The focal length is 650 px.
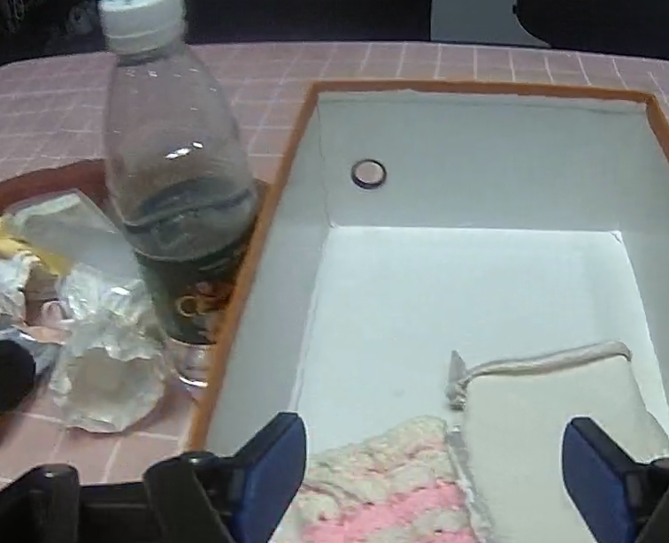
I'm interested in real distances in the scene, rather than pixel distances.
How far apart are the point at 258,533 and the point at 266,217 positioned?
0.215 metres

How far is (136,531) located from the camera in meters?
0.090

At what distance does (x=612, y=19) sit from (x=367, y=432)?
627 mm

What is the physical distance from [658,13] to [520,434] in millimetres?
629

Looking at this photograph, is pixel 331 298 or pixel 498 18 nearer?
pixel 331 298

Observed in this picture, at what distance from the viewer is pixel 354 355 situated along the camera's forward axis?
1.277ft

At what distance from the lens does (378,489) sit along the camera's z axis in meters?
0.285

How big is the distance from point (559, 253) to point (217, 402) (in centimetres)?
28.8

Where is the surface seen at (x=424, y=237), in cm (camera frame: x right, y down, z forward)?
(6.2, -2.4, 46.0)

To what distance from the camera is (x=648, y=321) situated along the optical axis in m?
0.377

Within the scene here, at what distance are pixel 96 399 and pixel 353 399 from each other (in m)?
0.143

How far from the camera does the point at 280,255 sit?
1.085ft

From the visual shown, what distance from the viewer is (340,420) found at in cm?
35.6

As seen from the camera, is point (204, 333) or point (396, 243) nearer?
point (204, 333)

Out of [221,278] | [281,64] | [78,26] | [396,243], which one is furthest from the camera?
[78,26]

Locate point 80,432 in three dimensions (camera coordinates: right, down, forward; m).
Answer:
(-0.152, 0.093, 0.363)

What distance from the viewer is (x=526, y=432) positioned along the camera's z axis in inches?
12.24

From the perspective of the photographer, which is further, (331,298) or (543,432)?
(331,298)

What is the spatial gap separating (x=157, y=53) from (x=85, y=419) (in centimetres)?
21.4

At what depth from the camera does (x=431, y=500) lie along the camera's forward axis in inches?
10.88

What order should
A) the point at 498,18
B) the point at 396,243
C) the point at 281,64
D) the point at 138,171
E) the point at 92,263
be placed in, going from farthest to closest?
the point at 498,18 → the point at 281,64 → the point at 396,243 → the point at 92,263 → the point at 138,171

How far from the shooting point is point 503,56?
2.208ft

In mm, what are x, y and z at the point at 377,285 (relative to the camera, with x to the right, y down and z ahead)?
(28, 9, 430)
